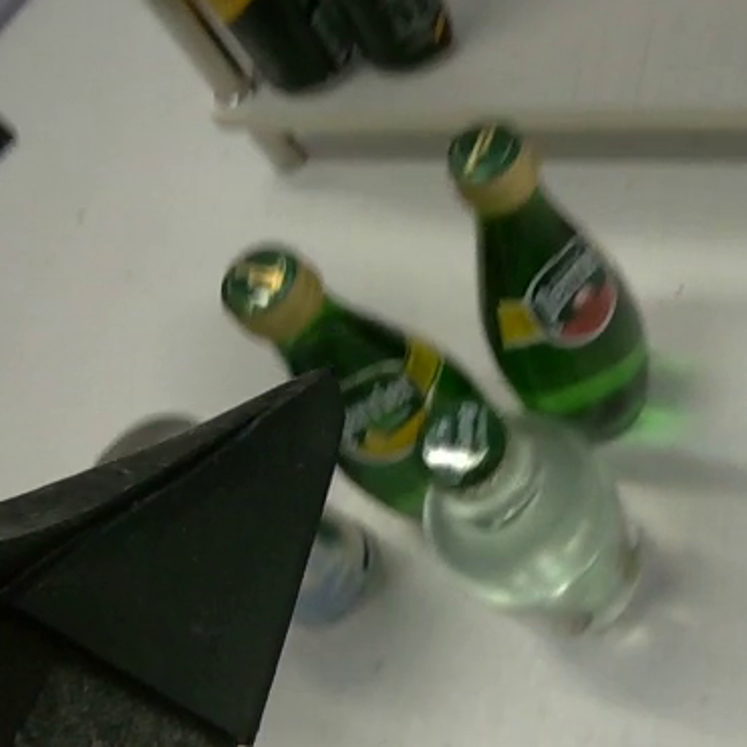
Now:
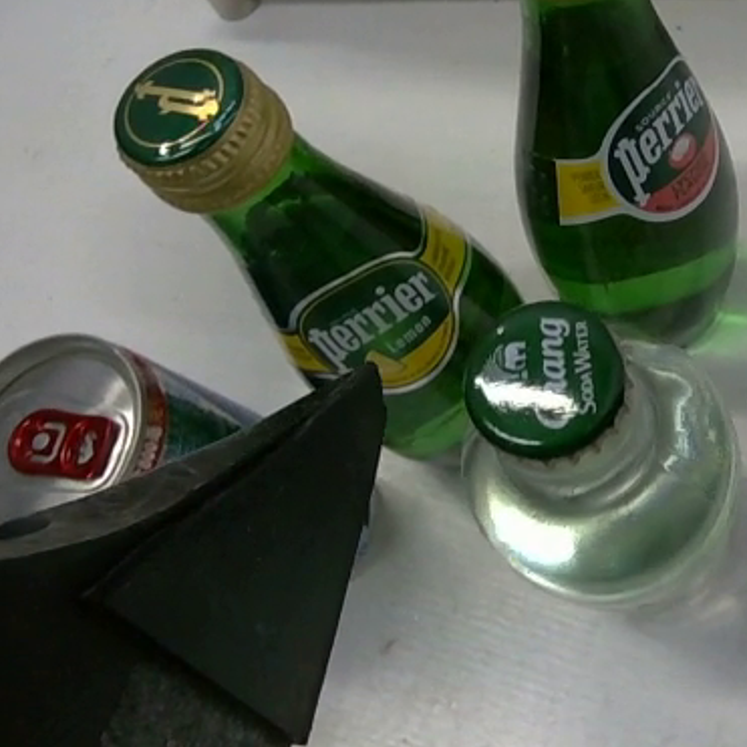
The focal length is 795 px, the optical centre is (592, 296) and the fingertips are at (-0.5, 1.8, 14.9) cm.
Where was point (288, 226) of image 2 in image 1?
[319, 347]
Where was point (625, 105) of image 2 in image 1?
[539, 270]
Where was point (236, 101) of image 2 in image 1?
[293, 275]
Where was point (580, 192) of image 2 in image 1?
[514, 325]
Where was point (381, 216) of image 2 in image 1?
[379, 340]
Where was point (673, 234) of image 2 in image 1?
[588, 353]
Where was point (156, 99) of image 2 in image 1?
[247, 273]
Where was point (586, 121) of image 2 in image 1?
[516, 278]
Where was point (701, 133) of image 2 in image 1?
[598, 286]
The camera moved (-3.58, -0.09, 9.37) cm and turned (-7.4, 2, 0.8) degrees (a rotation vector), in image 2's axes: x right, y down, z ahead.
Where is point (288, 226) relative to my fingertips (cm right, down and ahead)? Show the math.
Match in image 1: (319, 347)
Lens distortion: small
Corrected for the turn = (319, 347) rotated by (7.4, -2, -0.8) degrees = (288, 248)
Disparity in y = 248 - 226 = 22 px
Pixels from centre = 248 - 296 = -48 px
Depth = (focal length × move down - pixels from centre × move ahead) / disparity = (795 × (-0.09) - (-48) × 9.37) / 22 = (-71.55 - (-449.76)) / 22 = 378.21 / 22 = 17.2 cm
Right of the camera = (x - centre x) × depth / focal length = (288 - 592) × 17.2 / 795 = -6.6 cm
Down from the camera = (y - centre y) × depth / focal length = (226 - 296) × 17.2 / 795 = -1.5 cm
From the fingertips = (right, down, depth) - fingertips = (-6.6, -1.5, 17.2) - (-0.5, 1.8, 14.9) = (-6.1, -3.3, 2.3) cm
If I closed now, would that point be between the fingertips? no
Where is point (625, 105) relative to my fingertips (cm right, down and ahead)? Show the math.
Match in image 1: (539, 270)
Lens distortion: small
Corrected for the turn = (539, 270) rotated by (7.4, -2, -0.8) degrees = (509, 167)
Disparity in x = 509 - 625 = -116 px
Pixels from centre = 509 - 592 = -83 px
Depth = (focal length × move right - pixels from centre × move ahead) / disparity = (795 × (-3.58) - (-83) × 9.37) / (-116) = (-2846.1 - (-777.71)) / (-116) = -2068.39 / (-116) = 17.8 cm
Right of the camera = (x - centre x) × depth / focal length = (625 - 592) × 17.8 / 795 = 0.7 cm
Down from the camera = (y - centre y) × depth / focal length = (105 - 296) × 17.8 / 795 = -4.3 cm
From the fingertips = (right, down, depth) - fingertips = (0.7, -4.3, 17.8) - (-0.5, 1.8, 14.9) = (1.2, -6.1, 2.9) cm
If I closed now, would that point be between the fingertips? no
